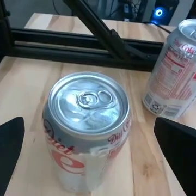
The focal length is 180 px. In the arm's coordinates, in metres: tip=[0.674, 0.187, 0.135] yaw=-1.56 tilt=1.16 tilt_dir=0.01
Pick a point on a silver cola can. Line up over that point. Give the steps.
Silver cola can: at (86, 128)
Going straight down, the gripper lands at: (94, 126)
Error right in the image ≈ -0.005 m
Error up in the image ≈ -0.003 m
Image right, in the arm's axes = (cos(yaw), sin(yaw)) = (cos(-1.56), sin(-1.56)) = (0.011, -1.000)
Image up, in the arm's axes = (-sin(yaw), cos(yaw)) = (1.000, 0.011)
Move = error right × image right + error up × image up = -0.005 × (0.011, -1.000) + (-0.003) × (1.000, 0.011) = (-0.003, 0.005) m
Target = tip + move = (0.674, 0.187) + (-0.003, 0.005) = (0.671, 0.192) m
Length of the move = √((-0.003)² + 0.005²) = 0.006 m
Lined up before moving (within 0.02 m)? 0.006 < 0.02, so yes
